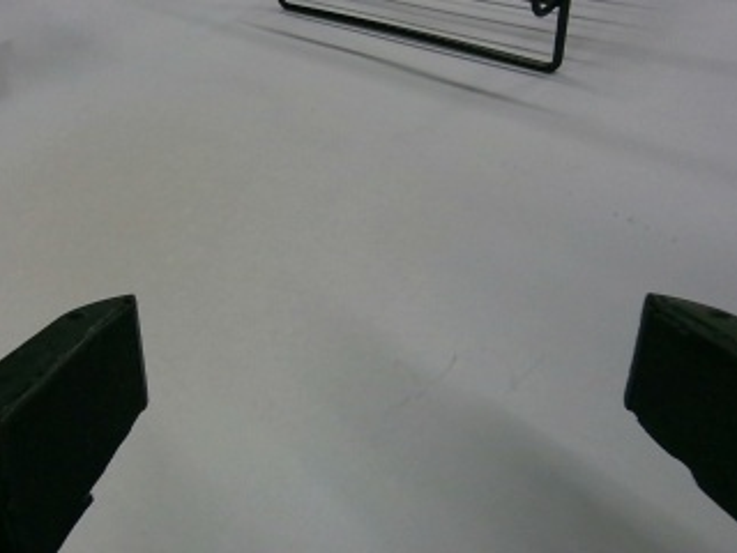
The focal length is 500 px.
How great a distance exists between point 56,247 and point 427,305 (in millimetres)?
174

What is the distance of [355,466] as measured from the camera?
0.463 feet

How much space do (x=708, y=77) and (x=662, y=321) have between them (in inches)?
7.42

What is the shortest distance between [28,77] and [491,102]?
0.33m

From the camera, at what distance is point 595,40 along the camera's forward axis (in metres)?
0.25

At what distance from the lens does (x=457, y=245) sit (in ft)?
0.61

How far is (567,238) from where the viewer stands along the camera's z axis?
0.586ft

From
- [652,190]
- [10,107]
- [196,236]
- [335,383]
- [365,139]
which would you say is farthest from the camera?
[10,107]

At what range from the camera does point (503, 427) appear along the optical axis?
14.2 centimetres

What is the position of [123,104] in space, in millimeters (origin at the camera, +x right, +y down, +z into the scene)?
(-150, -105, 295)

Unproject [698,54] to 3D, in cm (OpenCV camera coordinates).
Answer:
(14.6, -9.8, 23.0)

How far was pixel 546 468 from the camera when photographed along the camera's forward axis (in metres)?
0.13

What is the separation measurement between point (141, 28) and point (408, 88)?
0.779 ft

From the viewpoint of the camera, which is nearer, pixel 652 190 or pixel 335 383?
pixel 335 383

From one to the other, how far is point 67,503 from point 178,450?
0.09 metres

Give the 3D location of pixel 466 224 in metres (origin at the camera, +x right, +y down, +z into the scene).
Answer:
(0.036, -0.019, 0.191)

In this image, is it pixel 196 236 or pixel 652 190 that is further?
pixel 196 236

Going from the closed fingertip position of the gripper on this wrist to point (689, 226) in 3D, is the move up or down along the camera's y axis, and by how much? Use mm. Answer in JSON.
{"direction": "up", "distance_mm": 25}

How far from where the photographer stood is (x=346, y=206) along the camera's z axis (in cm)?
20.7

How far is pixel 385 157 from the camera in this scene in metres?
0.22

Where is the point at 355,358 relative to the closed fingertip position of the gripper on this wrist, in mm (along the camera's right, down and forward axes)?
(-6, 18, 50)

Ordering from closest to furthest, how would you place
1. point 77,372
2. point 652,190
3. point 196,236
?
point 77,372, point 652,190, point 196,236

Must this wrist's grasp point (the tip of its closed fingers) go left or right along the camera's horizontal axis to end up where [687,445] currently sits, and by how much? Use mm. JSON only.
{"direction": "right", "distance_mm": 49}

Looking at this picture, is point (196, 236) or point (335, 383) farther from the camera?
point (196, 236)

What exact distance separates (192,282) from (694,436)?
0.552 ft

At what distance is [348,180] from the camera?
217 millimetres

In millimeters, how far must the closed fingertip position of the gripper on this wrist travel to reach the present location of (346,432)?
52
